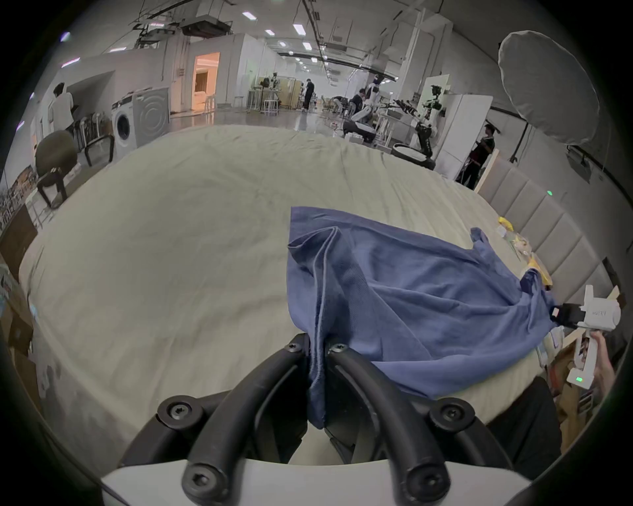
In terms of distance to the camera, between point (283, 254) and point (226, 166) the larger belongs to point (226, 166).
The range from the camera to point (194, 127) is 73.7 centimetres.
Between point (245, 183) and point (207, 332), the nearer to the camera turns out to be point (207, 332).
Point (456, 222) is more remote from the camera than point (281, 230) by 20.2 centimetres.
Point (245, 183) and point (226, 166) sit about 11.3 centimetres from each other.
